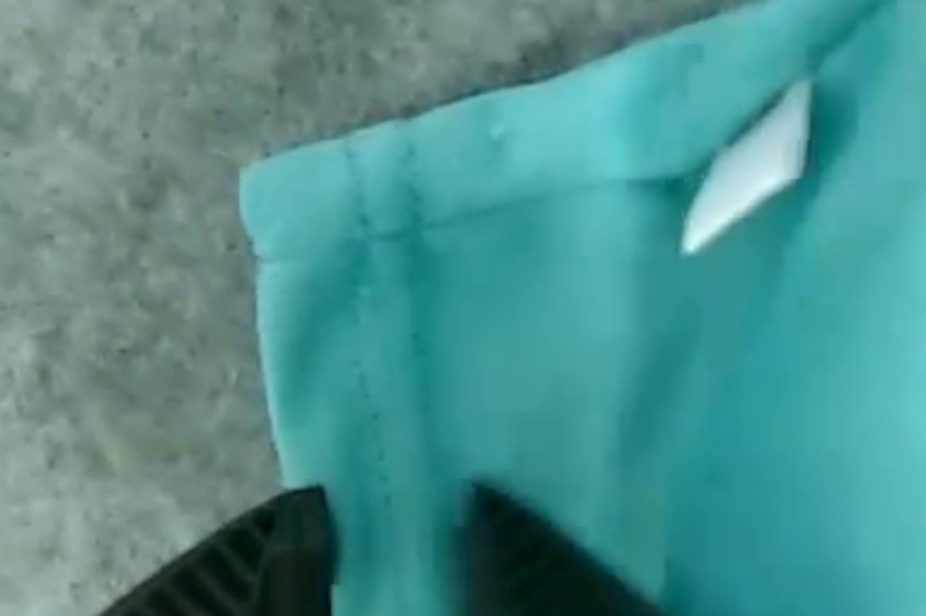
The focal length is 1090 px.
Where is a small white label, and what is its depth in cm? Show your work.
Location: (748, 170)
Endpoints: (682, 237), (811, 117)
Span in the image = √((811 − 682)² + (237 − 117)²) = 176 px
Real span ≈ 1.8 cm
Distance = focal length × real span / span in the image = 1090 × 1.8 / 176 = 11.1 cm
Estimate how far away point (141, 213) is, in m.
0.134
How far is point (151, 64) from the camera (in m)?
0.133
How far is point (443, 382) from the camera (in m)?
0.126
